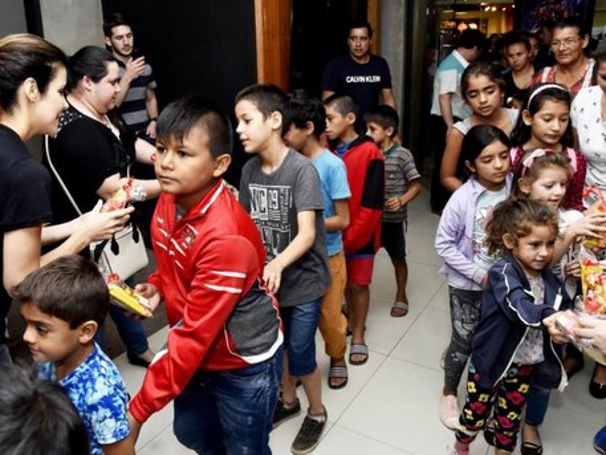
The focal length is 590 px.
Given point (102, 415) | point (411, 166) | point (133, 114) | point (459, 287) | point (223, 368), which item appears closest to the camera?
point (102, 415)

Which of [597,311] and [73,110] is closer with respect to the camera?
[597,311]

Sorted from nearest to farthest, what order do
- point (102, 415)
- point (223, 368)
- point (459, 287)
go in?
point (102, 415) → point (223, 368) → point (459, 287)

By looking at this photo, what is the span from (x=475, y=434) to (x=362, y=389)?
0.71 meters

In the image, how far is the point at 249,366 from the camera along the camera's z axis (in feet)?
5.44

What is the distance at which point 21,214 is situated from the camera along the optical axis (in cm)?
146

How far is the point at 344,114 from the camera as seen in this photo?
3.05 metres

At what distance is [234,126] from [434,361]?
2106mm

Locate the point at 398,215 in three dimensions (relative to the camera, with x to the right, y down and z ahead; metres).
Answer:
(0.56, -0.07, 3.48)

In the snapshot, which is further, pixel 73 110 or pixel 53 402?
pixel 73 110

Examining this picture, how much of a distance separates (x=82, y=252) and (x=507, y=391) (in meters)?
1.70

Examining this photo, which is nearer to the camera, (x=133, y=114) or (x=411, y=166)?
(x=411, y=166)

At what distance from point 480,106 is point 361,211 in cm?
80

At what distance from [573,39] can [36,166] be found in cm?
296

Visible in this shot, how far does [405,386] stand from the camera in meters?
2.95

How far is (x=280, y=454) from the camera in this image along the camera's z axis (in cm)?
248

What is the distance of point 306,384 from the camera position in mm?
2512

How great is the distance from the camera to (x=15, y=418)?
664 mm

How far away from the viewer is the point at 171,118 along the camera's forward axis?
1.54m

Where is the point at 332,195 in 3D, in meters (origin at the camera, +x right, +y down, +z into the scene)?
(0.13, -0.14, 2.58)

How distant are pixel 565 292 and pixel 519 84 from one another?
251cm

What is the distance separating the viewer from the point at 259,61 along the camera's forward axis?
3798 mm

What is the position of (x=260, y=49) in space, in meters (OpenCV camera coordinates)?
(-0.27, -1.15, 3.76)
